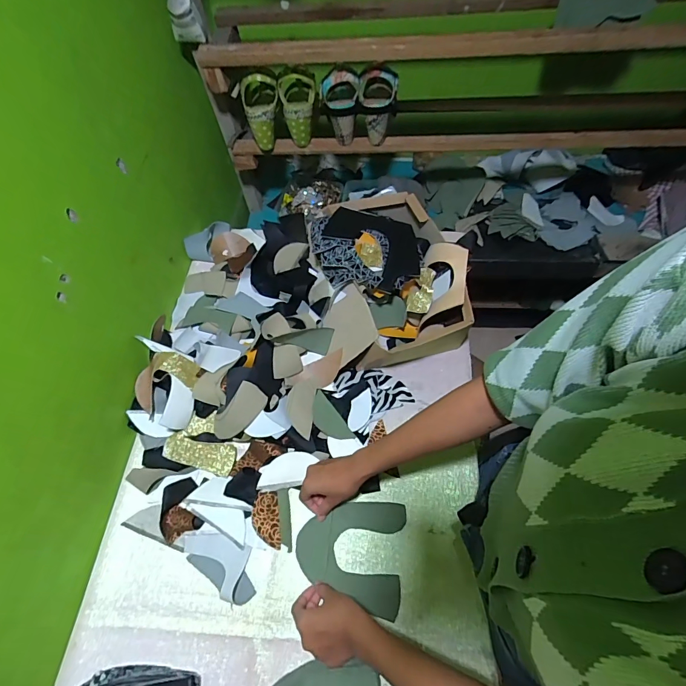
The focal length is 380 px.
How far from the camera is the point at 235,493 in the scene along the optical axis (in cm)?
62.6

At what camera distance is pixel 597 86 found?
0.987m

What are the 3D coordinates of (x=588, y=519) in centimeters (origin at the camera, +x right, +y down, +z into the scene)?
(15.6, 11.2, 24.4)

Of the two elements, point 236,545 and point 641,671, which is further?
point 236,545

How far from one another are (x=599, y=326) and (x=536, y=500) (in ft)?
0.450

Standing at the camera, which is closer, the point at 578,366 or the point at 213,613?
the point at 578,366

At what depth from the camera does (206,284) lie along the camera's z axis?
0.824 meters

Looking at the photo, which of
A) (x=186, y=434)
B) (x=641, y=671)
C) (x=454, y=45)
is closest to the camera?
(x=641, y=671)

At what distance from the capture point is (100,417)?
0.615 m

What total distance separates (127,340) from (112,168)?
0.924 feet

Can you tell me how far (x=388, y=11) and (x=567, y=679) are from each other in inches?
42.41

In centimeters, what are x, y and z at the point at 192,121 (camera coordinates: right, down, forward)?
(-34.6, -51.0, 88.2)

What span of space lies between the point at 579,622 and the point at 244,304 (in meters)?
0.702

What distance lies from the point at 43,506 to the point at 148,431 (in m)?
0.177

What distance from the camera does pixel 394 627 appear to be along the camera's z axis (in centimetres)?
54.0

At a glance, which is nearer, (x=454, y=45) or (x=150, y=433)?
(x=150, y=433)

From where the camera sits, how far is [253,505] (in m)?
0.613

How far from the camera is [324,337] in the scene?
70.0cm

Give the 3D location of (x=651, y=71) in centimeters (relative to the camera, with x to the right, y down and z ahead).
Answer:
(77.5, -68.3, 96.3)

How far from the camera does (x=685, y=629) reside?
185mm

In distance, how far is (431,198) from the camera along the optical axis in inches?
43.83

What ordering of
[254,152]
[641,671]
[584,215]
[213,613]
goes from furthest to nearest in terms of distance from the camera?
1. [584,215]
2. [254,152]
3. [213,613]
4. [641,671]

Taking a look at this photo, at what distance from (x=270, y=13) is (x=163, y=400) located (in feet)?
2.812
